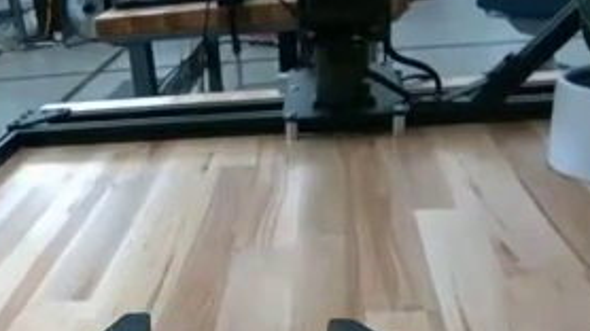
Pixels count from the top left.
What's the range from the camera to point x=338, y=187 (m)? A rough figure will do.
0.63
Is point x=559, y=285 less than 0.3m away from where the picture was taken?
No
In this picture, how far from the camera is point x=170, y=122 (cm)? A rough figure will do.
80
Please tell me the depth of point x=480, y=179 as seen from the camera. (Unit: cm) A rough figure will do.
63
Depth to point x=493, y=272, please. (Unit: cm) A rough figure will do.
47
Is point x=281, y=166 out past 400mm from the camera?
Yes
